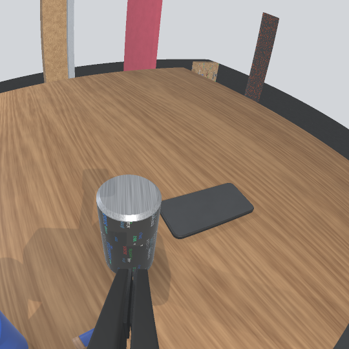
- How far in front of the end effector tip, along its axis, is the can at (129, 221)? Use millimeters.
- Looks like 92 millimeters.
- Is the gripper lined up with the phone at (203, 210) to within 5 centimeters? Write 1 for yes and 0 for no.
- 0
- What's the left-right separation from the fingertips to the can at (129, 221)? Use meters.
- About 0.010 meters to the left.
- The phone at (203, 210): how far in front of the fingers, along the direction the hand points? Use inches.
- That'd be 9.7 inches.
